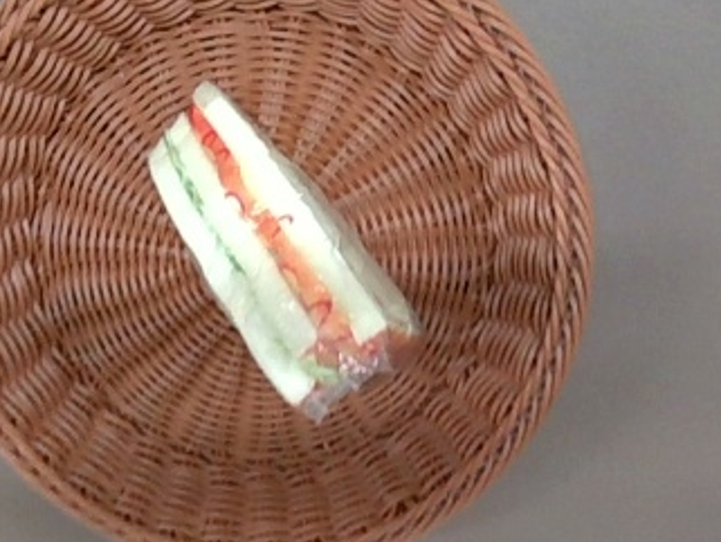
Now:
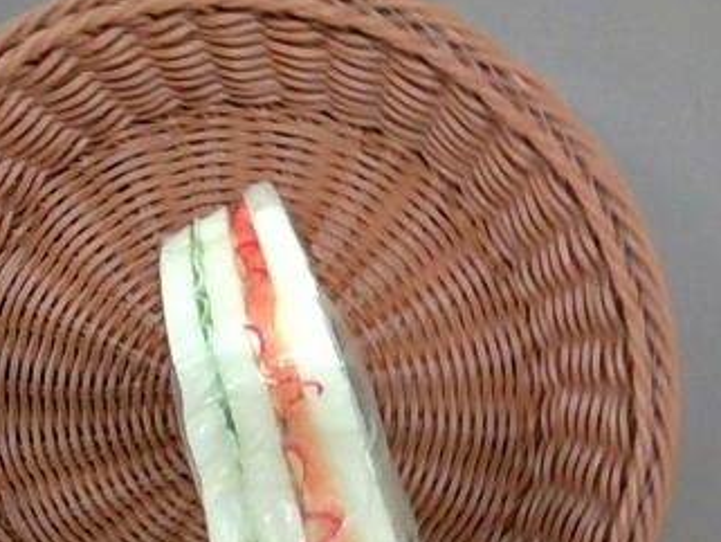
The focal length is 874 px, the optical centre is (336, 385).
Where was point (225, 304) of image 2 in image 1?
[206, 184]
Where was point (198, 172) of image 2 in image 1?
[154, 93]
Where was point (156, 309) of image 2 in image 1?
[162, 210]
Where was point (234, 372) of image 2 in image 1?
[228, 230]
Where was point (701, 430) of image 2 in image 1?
[623, 152]
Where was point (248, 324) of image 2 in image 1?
[227, 193]
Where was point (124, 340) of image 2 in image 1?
[149, 243]
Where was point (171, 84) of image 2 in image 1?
[108, 33]
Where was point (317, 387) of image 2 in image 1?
[288, 218]
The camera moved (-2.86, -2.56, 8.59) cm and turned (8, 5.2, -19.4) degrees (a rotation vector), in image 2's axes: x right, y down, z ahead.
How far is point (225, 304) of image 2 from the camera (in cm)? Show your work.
Match in image 1: (206, 184)
Lens distortion: small
Without the rotation = (206, 184) rotated by (-8, -5.2, 19.4) degrees = (183, 261)
Shift in y = 261 - 304 = -43 px
Pixels from centre = 261 - 385 = -124 px
Depth = (focal length * move down - pixels from centre * move ahead) / shift = (874 * (-2.56) - (-124) * 8.59) / (-43) = (-2237.44 - (-1065.16)) / (-43) = -1172.28 / (-43) = 27.3 cm
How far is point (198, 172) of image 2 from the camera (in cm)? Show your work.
Match in image 1: (154, 93)
Lens distortion: small
Without the rotation = (154, 93) rotated by (-8, -5.2, 19.4) degrees = (166, 162)
Shift in x = 166 - 198 = -32 px
Pixels from centre = 166 - 336 = -170 px
Depth = (focal length * move right - pixels from centre * move ahead) / shift = (874 * (-2.86) - (-170) * 8.59) / (-32) = (-2499.64 - (-1460.3)) / (-32) = -1039.34 / (-32) = 32.5 cm
